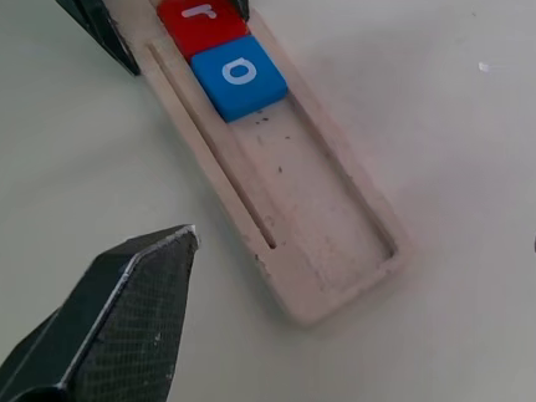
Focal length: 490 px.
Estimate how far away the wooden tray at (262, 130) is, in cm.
21.2
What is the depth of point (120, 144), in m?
0.192
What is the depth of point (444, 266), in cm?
19.6
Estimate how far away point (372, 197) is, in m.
0.202
